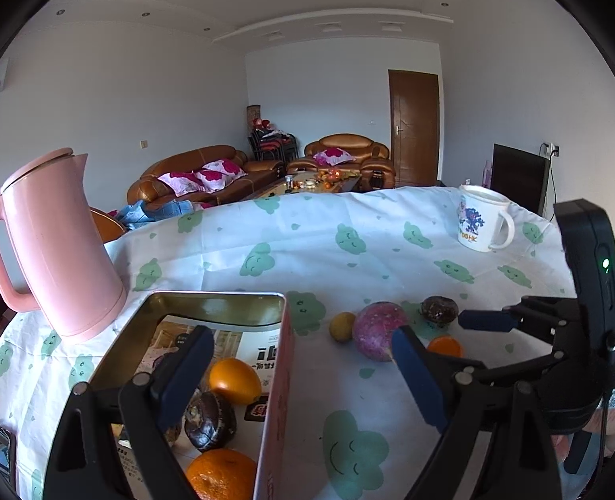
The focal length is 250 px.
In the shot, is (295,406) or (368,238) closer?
(295,406)

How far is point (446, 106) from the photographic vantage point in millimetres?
3055

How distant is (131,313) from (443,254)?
0.46 metres

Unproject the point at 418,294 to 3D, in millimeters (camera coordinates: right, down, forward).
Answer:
(131, 51, 261)

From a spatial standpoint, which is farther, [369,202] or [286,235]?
[369,202]

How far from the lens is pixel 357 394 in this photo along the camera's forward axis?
0.16m

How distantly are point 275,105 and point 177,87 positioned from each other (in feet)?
6.57

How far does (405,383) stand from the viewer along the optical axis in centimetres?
16.3

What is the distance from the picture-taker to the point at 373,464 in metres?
0.11

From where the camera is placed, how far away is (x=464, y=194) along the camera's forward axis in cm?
33.9

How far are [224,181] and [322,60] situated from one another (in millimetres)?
2999

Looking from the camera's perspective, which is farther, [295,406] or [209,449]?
[295,406]

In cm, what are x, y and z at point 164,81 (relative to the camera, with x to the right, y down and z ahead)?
(-179.7, -218.9, 214.0)

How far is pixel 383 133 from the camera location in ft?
12.26

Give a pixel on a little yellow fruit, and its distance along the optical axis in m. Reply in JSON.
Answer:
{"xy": [342, 326], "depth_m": 0.205}

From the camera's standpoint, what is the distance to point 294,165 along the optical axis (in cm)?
339.4

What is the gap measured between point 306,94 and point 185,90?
212.5 cm

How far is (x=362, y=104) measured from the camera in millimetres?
3592
